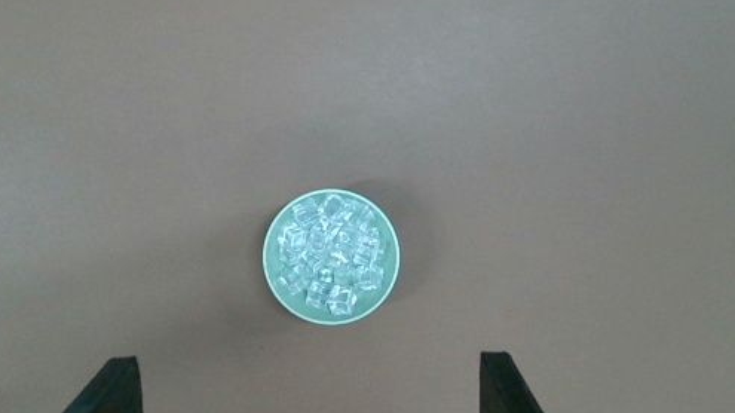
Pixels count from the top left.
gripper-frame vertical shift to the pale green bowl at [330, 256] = 3.5 inches down.
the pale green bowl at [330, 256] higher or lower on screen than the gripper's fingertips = Higher.
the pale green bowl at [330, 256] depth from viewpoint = 22.9 inches.
